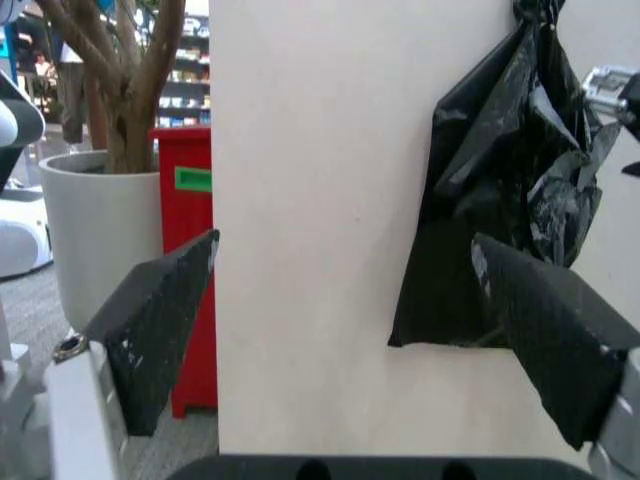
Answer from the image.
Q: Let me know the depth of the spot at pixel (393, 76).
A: 0.551 m
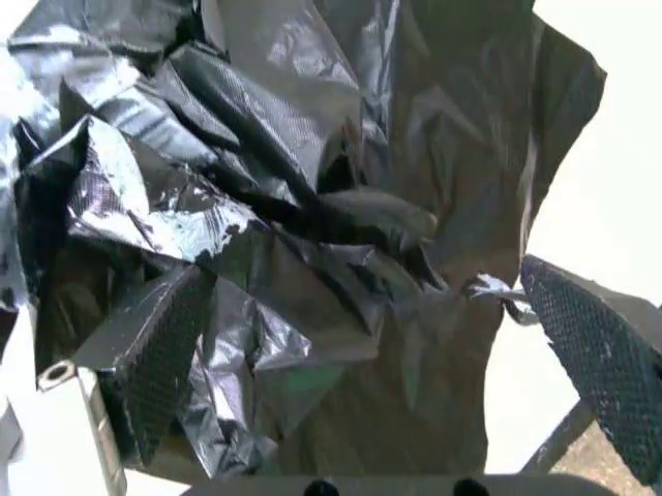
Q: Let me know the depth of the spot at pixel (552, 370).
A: 0.464 m
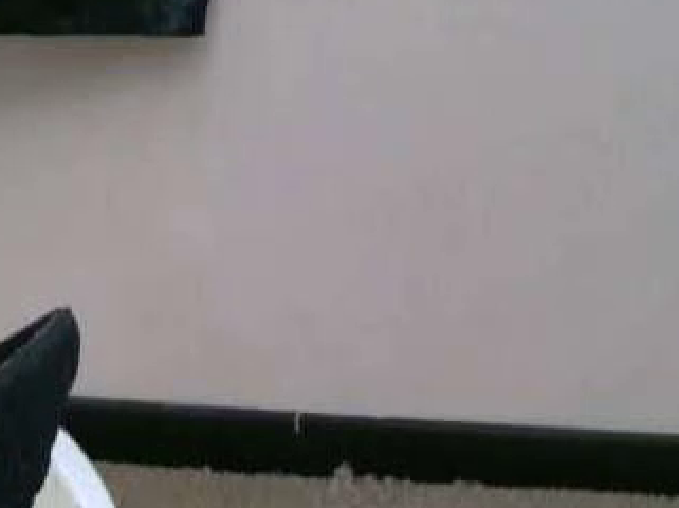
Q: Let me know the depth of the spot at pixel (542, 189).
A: 0.571 m
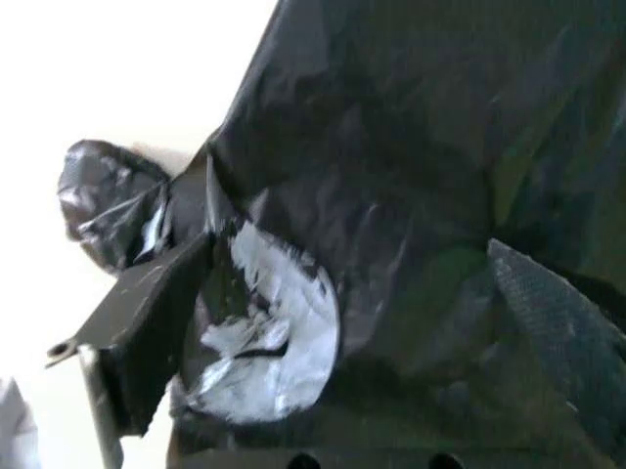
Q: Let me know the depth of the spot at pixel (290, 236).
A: 0.140 m
